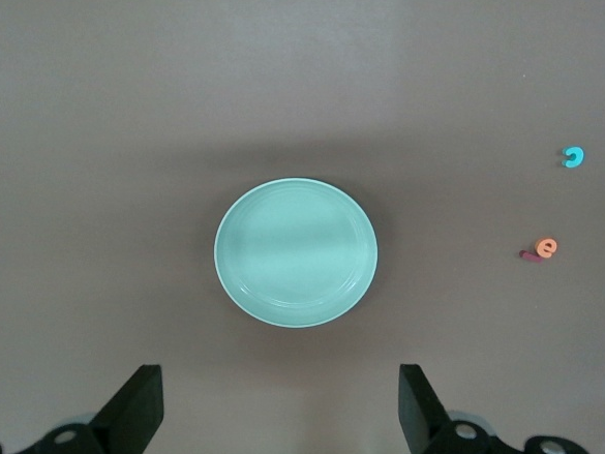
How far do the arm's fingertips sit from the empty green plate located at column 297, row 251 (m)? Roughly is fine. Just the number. 0.34
